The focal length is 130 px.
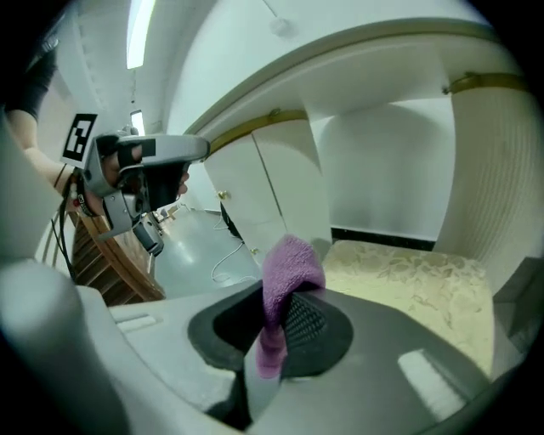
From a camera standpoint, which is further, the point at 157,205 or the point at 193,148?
the point at 157,205

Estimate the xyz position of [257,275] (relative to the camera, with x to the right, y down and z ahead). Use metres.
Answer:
(-0.104, 0.381, 0.797)

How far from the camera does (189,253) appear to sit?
4.501 ft

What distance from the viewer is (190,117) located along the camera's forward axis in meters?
1.159

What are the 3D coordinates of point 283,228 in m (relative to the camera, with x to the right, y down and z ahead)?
(0.030, 0.033, 0.369)

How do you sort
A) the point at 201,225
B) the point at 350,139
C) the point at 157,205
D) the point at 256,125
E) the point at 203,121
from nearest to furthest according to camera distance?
the point at 157,205 → the point at 203,121 → the point at 256,125 → the point at 350,139 → the point at 201,225

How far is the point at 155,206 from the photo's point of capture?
14.5cm

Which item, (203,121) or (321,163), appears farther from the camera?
(321,163)

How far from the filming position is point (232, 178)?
313 millimetres

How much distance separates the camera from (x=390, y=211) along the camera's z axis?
0.517 m

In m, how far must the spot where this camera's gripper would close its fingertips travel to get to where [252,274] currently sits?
0.797

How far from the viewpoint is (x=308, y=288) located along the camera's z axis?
0.085 m

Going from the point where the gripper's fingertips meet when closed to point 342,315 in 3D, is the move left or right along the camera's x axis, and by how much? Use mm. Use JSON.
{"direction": "right", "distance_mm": 43}

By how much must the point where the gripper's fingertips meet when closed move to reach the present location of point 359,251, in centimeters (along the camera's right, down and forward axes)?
(17.8, 1.3, 11.4)

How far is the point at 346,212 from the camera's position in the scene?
70.3 cm

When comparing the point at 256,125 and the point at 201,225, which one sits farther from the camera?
the point at 201,225

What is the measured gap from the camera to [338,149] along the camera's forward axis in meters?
0.545

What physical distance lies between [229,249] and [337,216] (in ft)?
3.245

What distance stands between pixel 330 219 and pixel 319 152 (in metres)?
0.426

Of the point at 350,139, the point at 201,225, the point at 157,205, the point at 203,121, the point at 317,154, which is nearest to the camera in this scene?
the point at 157,205

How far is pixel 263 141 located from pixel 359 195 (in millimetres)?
586

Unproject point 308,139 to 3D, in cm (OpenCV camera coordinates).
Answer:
(9.8, -21.8, 31.9)

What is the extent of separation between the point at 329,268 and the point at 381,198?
0.561m

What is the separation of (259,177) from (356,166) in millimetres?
517

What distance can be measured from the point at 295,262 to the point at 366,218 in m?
0.750

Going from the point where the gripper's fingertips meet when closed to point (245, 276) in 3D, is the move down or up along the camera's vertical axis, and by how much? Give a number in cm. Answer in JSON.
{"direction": "down", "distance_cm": 34.9}

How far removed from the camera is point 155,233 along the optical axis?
1.881 metres
